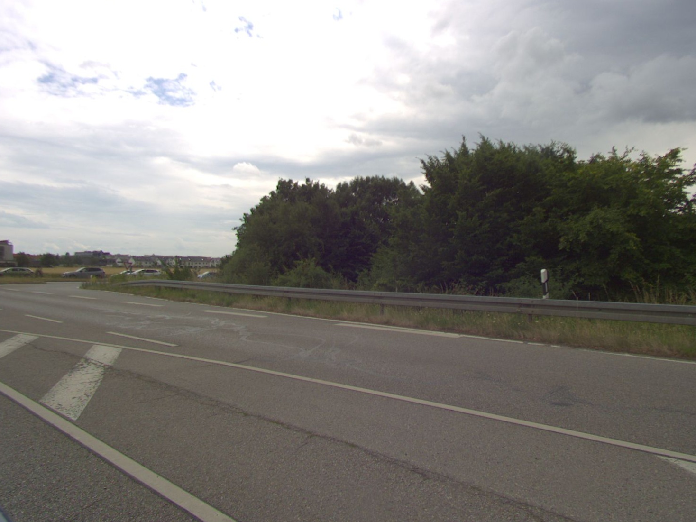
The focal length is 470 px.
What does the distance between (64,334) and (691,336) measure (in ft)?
42.0

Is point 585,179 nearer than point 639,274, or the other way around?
point 639,274

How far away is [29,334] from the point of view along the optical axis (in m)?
10.5

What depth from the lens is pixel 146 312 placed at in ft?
49.9

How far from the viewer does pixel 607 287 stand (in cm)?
1510

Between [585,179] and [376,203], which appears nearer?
[585,179]

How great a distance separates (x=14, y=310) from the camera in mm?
16781

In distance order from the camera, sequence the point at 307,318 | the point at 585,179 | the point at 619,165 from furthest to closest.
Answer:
the point at 619,165, the point at 585,179, the point at 307,318

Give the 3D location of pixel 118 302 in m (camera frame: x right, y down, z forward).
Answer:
(-9.50, 1.68, 19.61)

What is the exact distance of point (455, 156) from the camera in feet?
70.5

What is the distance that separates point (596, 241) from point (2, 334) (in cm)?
1657

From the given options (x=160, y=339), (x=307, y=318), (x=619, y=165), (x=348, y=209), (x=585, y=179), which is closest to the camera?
(x=160, y=339)

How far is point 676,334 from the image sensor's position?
8932mm

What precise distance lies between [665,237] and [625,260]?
140 cm

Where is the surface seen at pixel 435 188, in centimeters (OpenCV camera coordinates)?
(345, -281, 1873)

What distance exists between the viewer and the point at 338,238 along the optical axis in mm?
29529

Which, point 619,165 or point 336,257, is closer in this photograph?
point 619,165

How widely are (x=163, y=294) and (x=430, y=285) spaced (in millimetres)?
12610

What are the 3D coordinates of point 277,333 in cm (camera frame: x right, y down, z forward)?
(-148, 148, 993)

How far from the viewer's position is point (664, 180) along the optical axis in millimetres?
17317

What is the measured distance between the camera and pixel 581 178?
16215mm

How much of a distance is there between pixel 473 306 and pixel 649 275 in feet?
31.0

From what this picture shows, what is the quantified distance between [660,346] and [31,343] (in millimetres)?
11294
